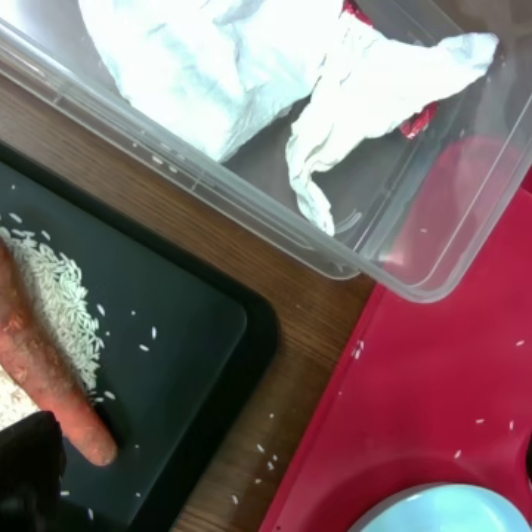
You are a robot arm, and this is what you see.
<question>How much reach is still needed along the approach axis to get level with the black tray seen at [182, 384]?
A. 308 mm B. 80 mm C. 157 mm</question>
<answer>C</answer>
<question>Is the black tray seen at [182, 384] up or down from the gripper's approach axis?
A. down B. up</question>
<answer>A</answer>
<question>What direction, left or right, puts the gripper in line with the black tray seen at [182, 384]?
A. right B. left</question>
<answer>B</answer>
